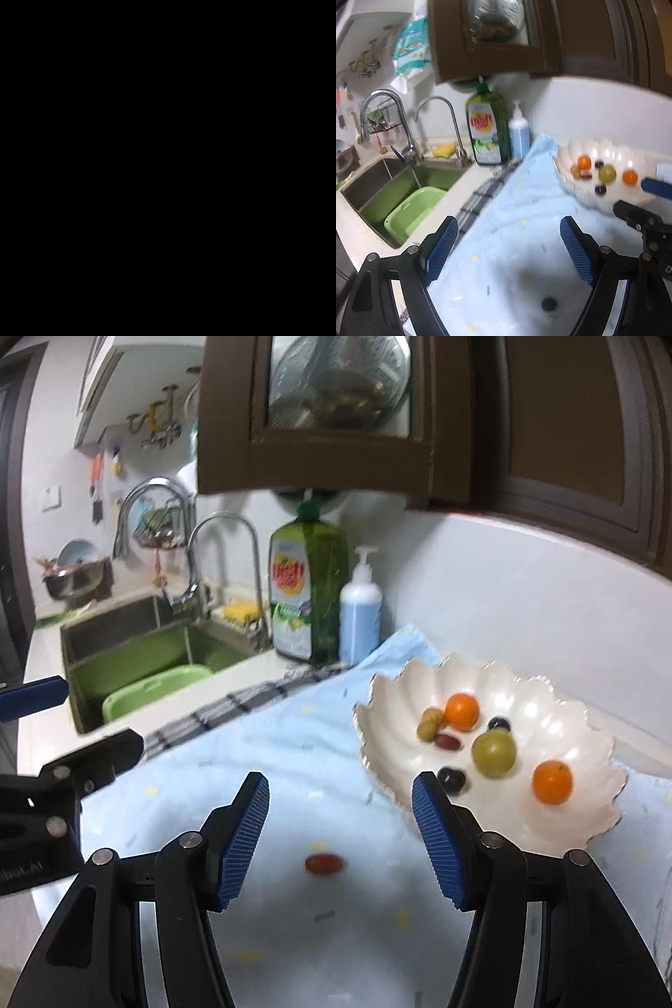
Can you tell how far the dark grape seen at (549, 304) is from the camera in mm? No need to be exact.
148
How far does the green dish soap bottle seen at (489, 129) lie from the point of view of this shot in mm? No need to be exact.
427
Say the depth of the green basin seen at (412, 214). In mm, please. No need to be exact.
592
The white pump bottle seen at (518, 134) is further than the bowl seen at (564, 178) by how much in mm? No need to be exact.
159
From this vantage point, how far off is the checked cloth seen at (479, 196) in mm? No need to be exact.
370
